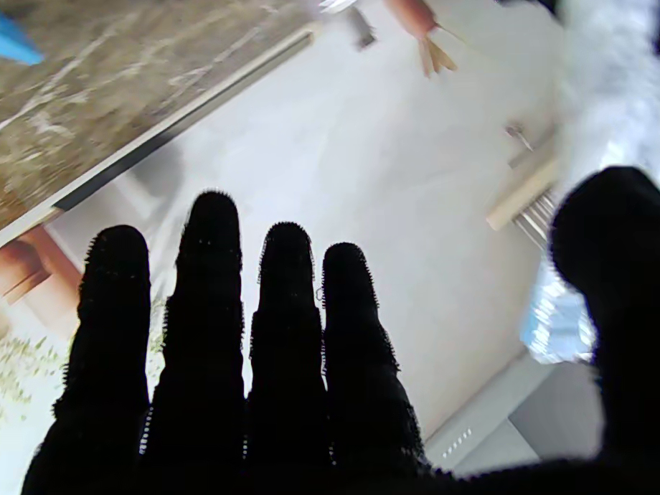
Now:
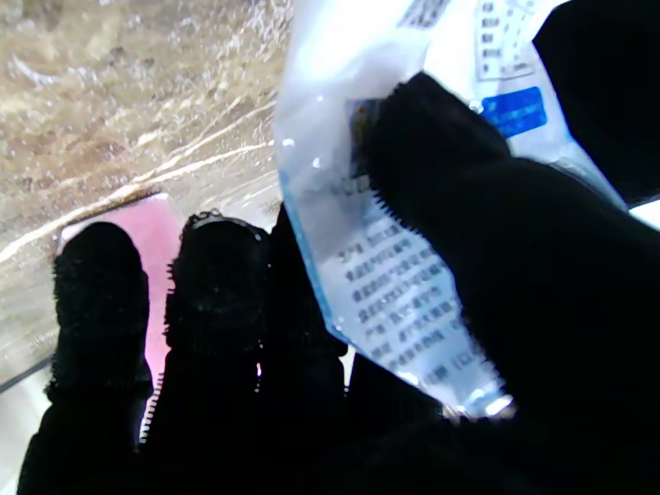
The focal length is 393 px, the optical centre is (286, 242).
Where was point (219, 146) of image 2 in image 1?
out of view
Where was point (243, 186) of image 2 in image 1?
out of view
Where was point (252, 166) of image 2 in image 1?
out of view
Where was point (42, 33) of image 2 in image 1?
out of view
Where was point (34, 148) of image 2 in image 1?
out of view
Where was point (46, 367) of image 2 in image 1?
[133, 170]
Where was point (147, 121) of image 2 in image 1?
out of view
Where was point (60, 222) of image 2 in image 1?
out of view
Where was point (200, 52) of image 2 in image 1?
out of view
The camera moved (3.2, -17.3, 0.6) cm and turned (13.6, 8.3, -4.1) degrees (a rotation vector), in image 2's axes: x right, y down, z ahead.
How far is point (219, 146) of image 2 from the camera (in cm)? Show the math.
Same point in image 1: out of view, so can't triangulate
Estimated depth ≈ 19.1 cm
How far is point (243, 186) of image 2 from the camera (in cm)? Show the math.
Same point in image 1: out of view, so can't triangulate
Estimated depth ≈ 29.1 cm
